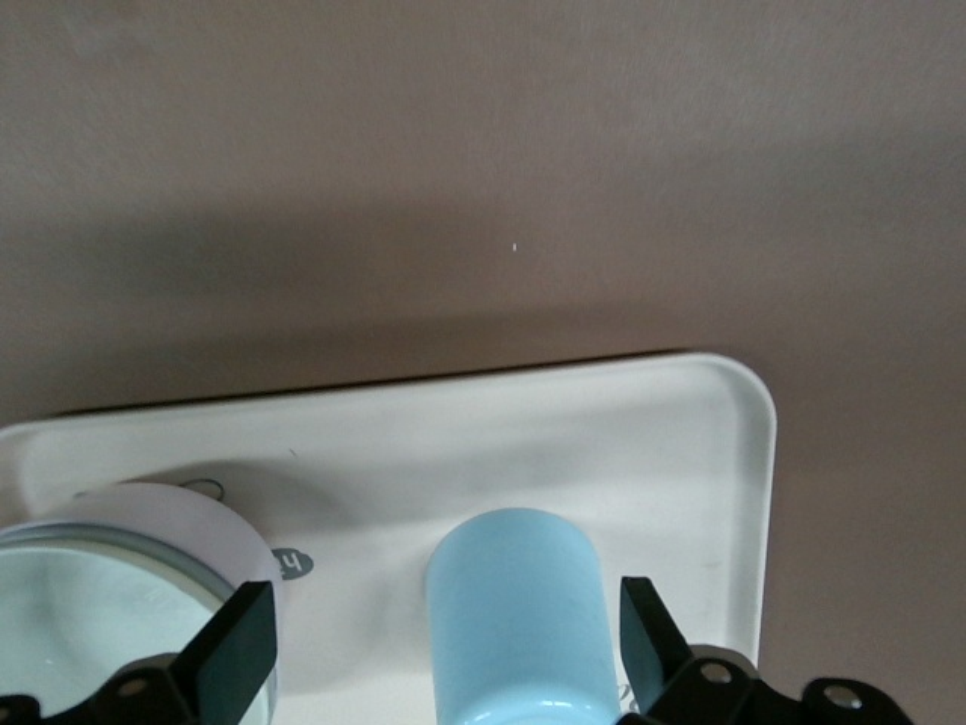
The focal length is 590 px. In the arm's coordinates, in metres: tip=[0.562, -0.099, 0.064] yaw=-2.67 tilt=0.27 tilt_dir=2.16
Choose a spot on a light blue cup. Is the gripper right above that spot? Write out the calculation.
Light blue cup: at (515, 592)
Where the gripper would land: (455, 462)
Offset right in the picture ~ 0.021 m
Offset up in the picture ~ -0.030 m
Picture right, in the arm's axes = (cos(yaw), sin(yaw)) = (cos(-2.67), sin(-2.67)) = (-0.891, -0.454)
Picture up, in the arm's axes = (-sin(yaw), cos(yaw)) = (0.454, -0.891)
Move = offset right * picture right + offset up * picture up = 0.021 * (-0.891, -0.454) + (-0.030) * (0.454, -0.891) = (-0.032, 0.017) m
Target = tip + move = (0.562, -0.099) + (-0.032, 0.017) = (0.530, -0.082) m
Distance to move = sqrt((-0.032)**2 + 0.017**2) = 0.036 m
Lined up (within 0.02 m)? 0.036 >= 0.02, so no
